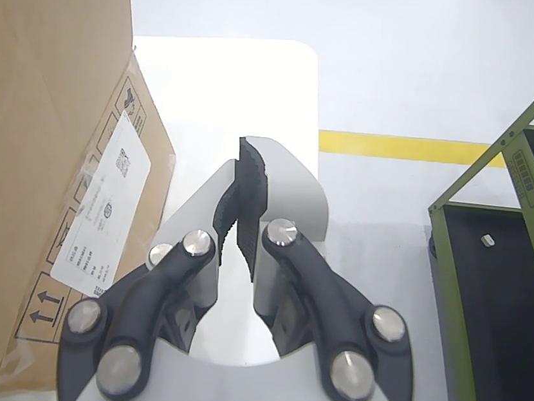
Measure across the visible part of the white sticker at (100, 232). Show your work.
Actual size ~ 12.8 cm
Edge pixels: (76, 289), (140, 140)
Apparent size = sqrt((140 - 76)**2 + (289 - 140)**2) = 162 px
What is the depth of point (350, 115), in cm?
120.1
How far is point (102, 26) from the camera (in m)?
0.174
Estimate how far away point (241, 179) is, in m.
0.121
